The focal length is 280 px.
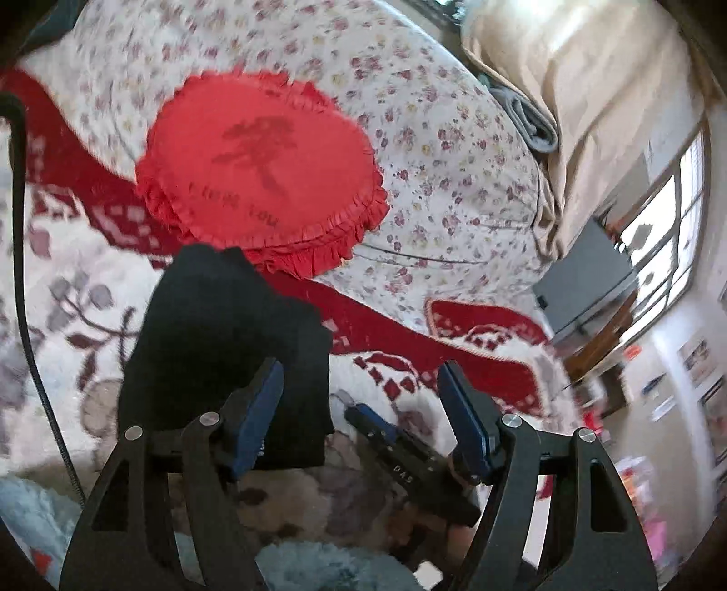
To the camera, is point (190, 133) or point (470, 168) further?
point (470, 168)

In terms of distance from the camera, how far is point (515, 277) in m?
0.817

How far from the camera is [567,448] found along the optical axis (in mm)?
64

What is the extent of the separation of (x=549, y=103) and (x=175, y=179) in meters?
1.015

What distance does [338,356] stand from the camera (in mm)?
337

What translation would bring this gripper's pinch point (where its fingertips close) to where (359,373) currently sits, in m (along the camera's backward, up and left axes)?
(-0.212, -0.060, 0.001)

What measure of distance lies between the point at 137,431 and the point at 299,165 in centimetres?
38.6

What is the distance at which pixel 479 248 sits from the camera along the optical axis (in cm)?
71.0

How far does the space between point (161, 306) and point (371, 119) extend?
0.515 meters

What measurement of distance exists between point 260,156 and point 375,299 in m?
0.350

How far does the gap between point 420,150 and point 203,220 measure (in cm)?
48.3

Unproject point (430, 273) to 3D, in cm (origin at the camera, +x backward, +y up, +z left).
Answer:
(-66.6, 5.8, -17.0)

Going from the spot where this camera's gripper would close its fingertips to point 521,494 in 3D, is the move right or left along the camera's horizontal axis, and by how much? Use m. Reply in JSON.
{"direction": "right", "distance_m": 0.041}

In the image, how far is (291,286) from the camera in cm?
37.3

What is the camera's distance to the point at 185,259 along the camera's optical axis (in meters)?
0.227

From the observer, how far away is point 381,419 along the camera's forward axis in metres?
0.292

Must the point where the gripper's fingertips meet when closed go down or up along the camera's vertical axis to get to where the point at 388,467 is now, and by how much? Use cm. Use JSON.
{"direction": "down", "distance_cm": 11.6}

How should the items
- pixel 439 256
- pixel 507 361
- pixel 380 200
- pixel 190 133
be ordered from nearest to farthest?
pixel 190 133, pixel 380 200, pixel 507 361, pixel 439 256

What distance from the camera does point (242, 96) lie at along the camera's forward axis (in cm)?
32.5

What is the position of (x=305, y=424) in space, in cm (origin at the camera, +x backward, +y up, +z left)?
(-23.2, -11.4, 5.0)

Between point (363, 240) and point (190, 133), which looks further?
point (363, 240)

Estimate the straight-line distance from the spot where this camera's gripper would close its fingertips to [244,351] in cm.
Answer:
12.9

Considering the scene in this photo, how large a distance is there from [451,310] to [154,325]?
63.0cm

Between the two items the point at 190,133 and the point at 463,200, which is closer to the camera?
the point at 190,133

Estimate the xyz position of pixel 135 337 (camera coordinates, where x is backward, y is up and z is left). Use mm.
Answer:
(-191, -35, 202)

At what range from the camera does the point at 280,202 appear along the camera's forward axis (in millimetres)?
356

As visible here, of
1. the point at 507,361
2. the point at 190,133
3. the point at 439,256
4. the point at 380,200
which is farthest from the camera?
the point at 439,256
